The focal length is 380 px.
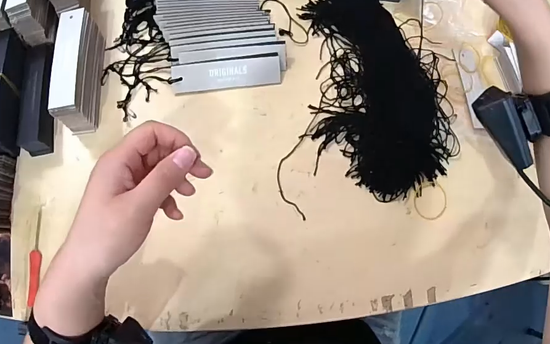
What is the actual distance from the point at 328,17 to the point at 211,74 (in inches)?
6.99

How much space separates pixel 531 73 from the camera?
232 mm

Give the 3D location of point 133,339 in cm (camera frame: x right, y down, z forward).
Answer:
(-10.9, 12.9, 25.6)

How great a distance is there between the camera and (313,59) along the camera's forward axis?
0.447 meters

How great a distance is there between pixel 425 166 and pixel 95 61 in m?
0.408

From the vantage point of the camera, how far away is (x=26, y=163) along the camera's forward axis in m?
0.382

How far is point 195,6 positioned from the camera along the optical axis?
1.390 feet

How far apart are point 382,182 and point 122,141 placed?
0.279 m

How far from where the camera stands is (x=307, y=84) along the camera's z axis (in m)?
0.436

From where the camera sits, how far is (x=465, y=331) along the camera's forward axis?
111.5 cm

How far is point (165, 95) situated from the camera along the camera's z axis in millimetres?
418

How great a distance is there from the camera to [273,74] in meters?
0.429

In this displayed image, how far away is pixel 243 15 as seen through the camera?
42.2 centimetres

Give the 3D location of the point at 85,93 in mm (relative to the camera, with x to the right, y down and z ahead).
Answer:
(-205, -82, 366)

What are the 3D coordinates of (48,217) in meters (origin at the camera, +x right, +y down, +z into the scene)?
(-0.254, 0.053, 0.367)
